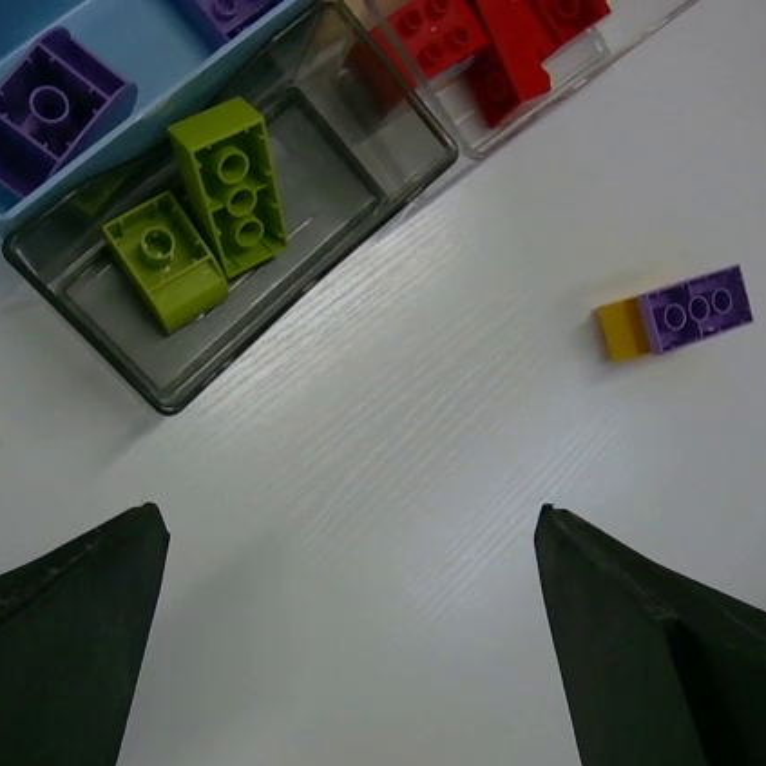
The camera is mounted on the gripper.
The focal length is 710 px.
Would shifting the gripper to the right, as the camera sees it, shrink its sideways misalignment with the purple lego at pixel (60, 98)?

no

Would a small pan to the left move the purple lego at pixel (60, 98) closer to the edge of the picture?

no

